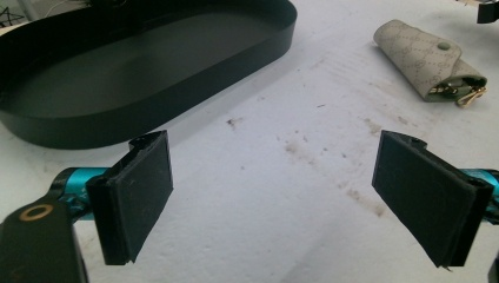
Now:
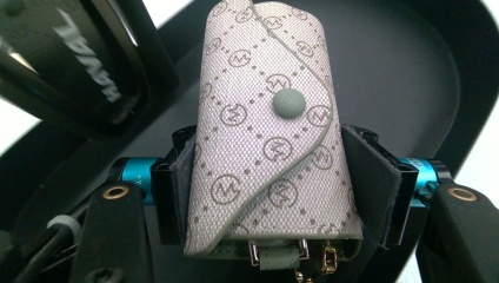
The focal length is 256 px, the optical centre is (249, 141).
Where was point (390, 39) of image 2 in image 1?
[260, 28]
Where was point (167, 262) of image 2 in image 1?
[113, 84]
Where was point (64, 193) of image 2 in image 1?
[63, 57]
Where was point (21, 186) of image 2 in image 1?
[43, 44]
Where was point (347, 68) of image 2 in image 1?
[235, 35]
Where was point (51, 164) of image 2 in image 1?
[61, 42]
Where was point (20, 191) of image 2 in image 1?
[41, 47]
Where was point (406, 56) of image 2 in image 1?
[266, 34]
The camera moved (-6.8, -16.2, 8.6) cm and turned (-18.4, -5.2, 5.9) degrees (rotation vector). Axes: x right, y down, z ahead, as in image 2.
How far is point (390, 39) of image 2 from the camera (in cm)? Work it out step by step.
In image 1: (260, 28)
Lens distortion: small
With the camera's turn undone = (260, 28) rotated by (18.4, 5.2, -5.9) degrees = (269, -95)
Shift in y = -95 - 39 = -134 px
Pixels from centre = -95 - 141 = -236 px
Depth = (focal length * move down - pixels from centre * move ahead) / shift = (256 * (-16.2) - (-236) * 8.6) / (-134) = (-4147.2 - (-2029.6)) / (-134) = -2117.6 / (-134) = 15.8 cm
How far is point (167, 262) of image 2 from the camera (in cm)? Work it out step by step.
In image 1: (113, 84)
Lens distortion: small
With the camera's turn undone = (113, 84) rotated by (18.4, 5.2, -5.9) degrees = (117, 8)
Shift in y = 8 - 262 = -254 px
Pixels from centre = 8 - 141 = -133 px
Depth = (focal length * move down - pixels from centre * move ahead) / shift = (256 * (-16.2) - (-133) * 8.6) / (-254) = (-4147.2 - (-1143.8)) / (-254) = -3003.4 / (-254) = 11.8 cm
